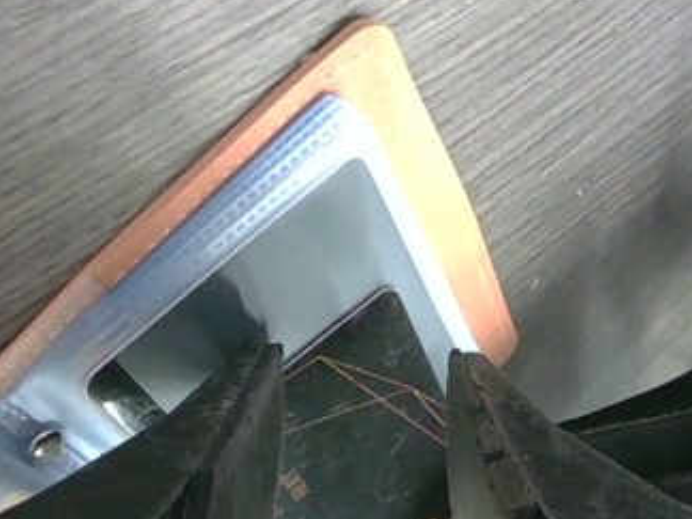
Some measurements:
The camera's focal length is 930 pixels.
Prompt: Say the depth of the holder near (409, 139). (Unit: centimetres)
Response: Roughly 15.8 centimetres.

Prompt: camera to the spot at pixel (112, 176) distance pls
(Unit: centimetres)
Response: About 12.8 centimetres.

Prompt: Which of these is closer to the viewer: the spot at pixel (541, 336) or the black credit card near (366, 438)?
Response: Pretty sure it's the black credit card near (366, 438).

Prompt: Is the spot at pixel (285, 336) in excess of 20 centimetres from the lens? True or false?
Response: false

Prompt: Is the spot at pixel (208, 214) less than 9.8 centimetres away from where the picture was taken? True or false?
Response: false

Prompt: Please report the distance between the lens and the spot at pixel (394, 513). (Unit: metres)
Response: 0.191 metres.

